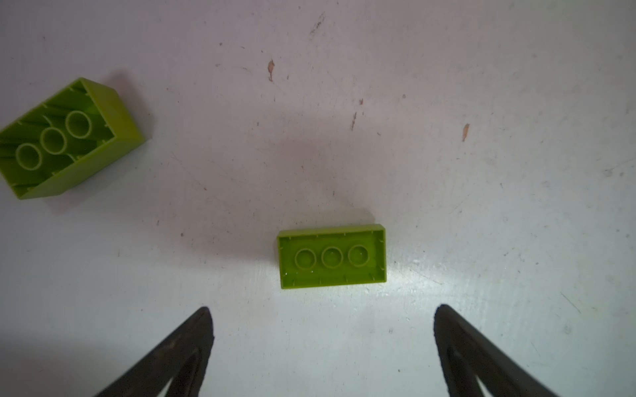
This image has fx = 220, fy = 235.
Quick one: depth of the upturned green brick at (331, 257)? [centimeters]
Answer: roughly 13.6 cm
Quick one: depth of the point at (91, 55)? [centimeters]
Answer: roughly 12.9 cm
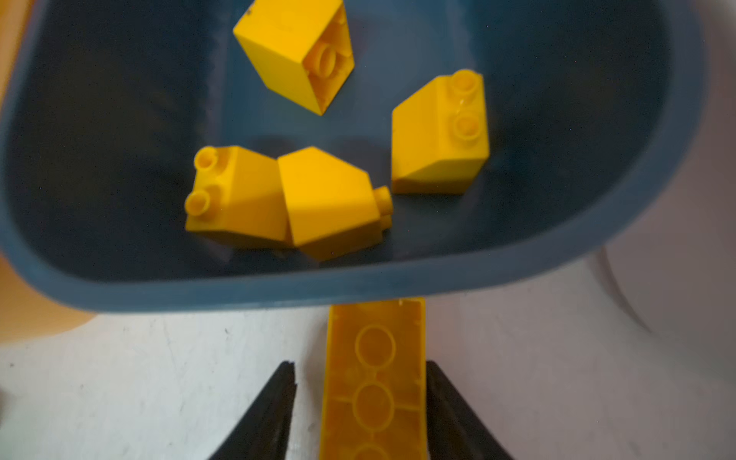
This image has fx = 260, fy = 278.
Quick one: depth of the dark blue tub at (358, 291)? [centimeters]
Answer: roughly 4.6 cm
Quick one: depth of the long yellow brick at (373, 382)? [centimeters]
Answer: roughly 7.9 cm
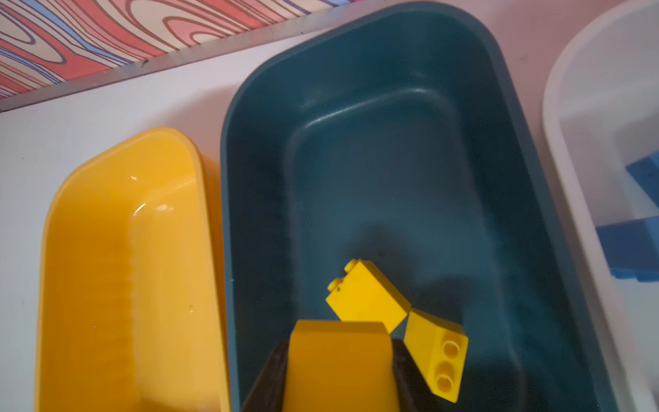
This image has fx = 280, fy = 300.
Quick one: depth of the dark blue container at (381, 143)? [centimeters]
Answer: roughly 20.9 cm
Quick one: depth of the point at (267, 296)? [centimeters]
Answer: roughly 18.5 cm
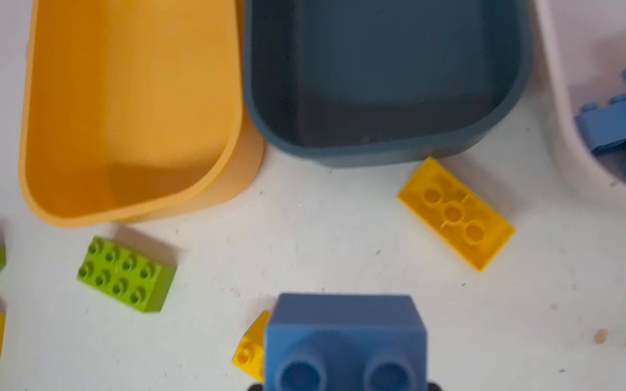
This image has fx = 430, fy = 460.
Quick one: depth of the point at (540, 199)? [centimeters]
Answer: roughly 25.6 cm
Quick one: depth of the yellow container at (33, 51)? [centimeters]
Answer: roughly 31.6 cm
